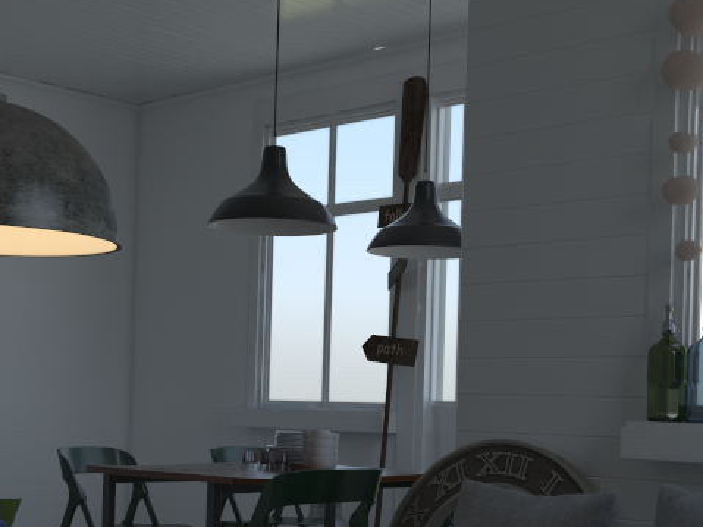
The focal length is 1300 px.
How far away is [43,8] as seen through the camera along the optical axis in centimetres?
825

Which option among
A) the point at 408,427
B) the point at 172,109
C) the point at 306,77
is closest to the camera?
the point at 408,427

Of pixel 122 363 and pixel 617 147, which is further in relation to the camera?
pixel 122 363

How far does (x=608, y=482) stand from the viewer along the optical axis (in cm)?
476

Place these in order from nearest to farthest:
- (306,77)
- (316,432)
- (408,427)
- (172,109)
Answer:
(316,432) < (408,427) < (306,77) < (172,109)

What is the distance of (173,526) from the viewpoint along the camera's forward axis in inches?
269

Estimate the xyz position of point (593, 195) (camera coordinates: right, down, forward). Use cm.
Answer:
(90, -25, 495)

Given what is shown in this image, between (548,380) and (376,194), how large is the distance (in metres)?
4.15

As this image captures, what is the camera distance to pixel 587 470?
190 inches

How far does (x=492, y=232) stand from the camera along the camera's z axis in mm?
5254

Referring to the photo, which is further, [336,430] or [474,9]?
[336,430]

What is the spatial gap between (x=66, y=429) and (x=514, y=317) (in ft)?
19.1

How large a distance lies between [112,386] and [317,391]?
6.90 ft

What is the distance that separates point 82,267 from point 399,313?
9.75 feet

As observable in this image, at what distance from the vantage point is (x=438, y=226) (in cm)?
718

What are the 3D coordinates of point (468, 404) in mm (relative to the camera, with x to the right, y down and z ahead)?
(474, 569, 5237)

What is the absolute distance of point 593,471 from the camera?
4809mm

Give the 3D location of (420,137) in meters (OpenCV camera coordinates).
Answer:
(0.45, -0.81, 8.62)

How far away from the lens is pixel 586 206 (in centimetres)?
497

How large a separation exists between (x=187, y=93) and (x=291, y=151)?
1.24m

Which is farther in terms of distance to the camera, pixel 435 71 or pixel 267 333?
pixel 267 333

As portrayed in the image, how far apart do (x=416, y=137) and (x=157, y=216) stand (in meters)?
2.76

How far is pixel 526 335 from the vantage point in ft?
16.7
